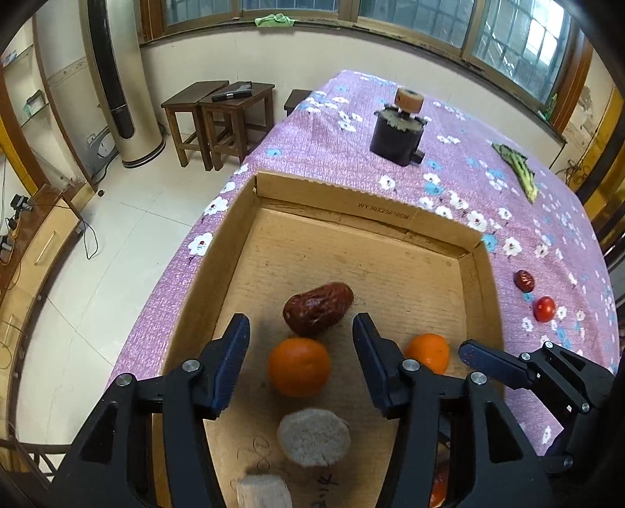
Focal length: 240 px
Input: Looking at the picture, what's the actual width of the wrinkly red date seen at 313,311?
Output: The estimated width of the wrinkly red date seen at 313,311 is 0.024 m.
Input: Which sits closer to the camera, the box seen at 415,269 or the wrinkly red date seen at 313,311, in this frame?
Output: Depth-wise, of the box seen at 415,269 and the wrinkly red date seen at 313,311, the nearer is the wrinkly red date.
